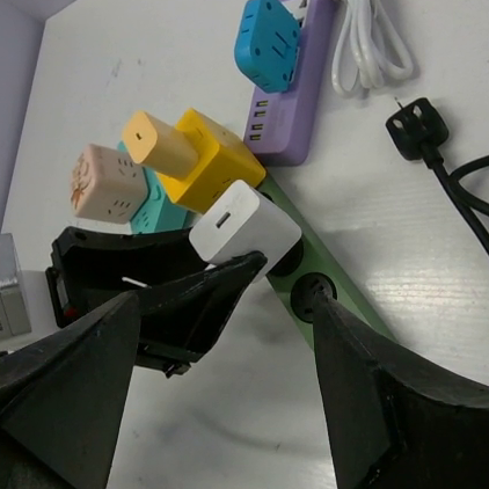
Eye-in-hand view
If the centre marker had to be moved to sit on the beige cube at (108, 182), should the marker go right or left?
left
Starting at the camera, which would the arm touch after the longer straight move, the white plug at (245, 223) or the beige cube at (108, 182)?
the beige cube
In the camera's view, which way would the white plug need to slide to line up with the beige cube at (108, 182): right or left?
left
When rendering a z-buffer whose values increase with distance from the camera, which has the larger value, the beige cube at (108, 182) or the white plug?
the beige cube
